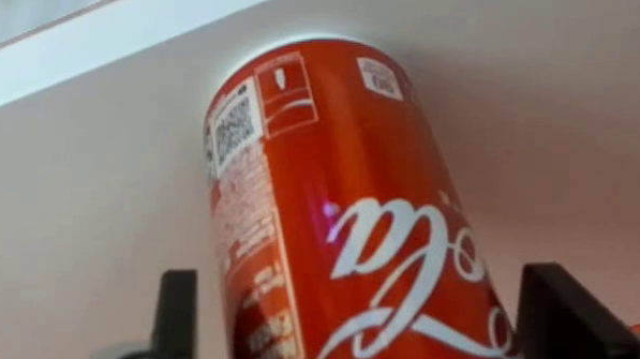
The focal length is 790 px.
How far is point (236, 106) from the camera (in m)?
0.19
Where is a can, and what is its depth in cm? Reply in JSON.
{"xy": [343, 156], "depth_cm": 16.3}
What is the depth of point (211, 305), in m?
0.27
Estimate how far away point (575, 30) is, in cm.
19.8
